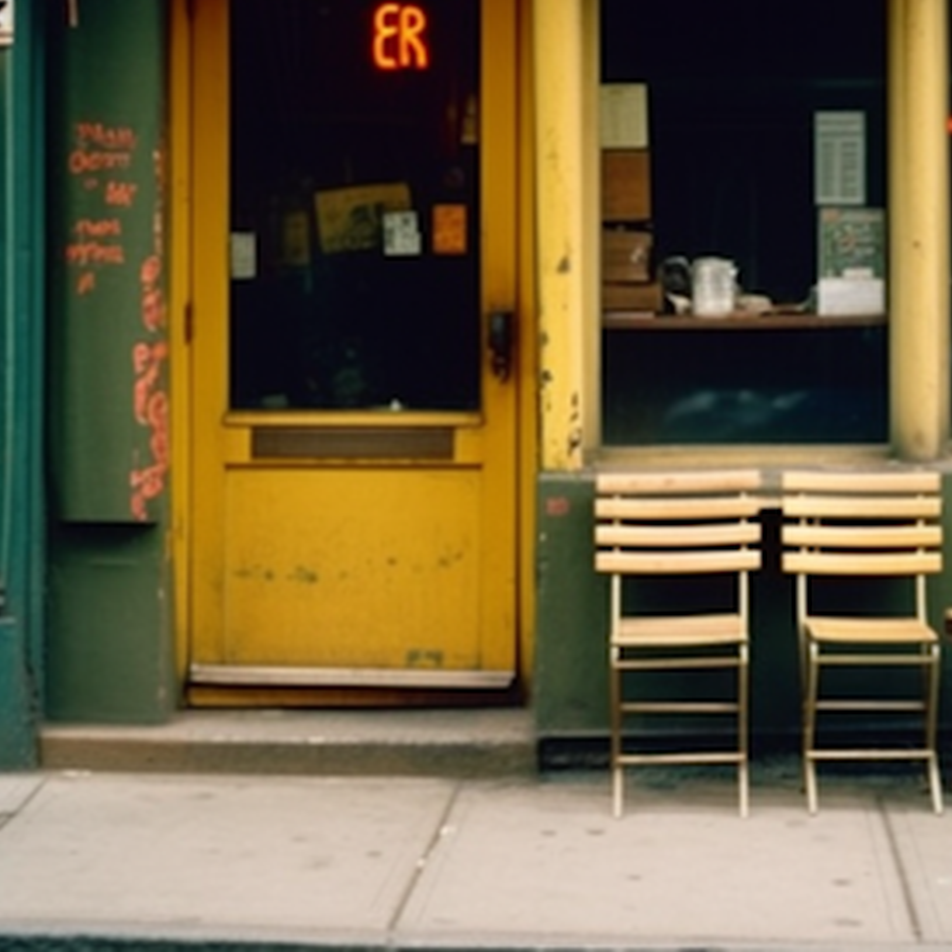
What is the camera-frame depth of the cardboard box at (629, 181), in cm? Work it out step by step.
Edge pixels: (626, 148), (626, 222)
Actual size across the view ≈ 25.3 cm
Size in pixels = 222 - 148 = 74 px
Focal length ≈ 2460 px
Distance from the camera = focal length × actual size / size in pixels = 2460 × 25.3 / 74 = 841.1 cm
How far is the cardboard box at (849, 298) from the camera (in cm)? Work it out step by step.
Edge pixels: (815, 297), (884, 295)
Actual size across the view ≈ 23.3 cm
Size in pixels = √((884 - 815)² + (297 - 295)²) = 69 px
Distance from the camera = focal length × actual size / size in pixels = 2460 × 23.3 / 69 = 830.7 cm
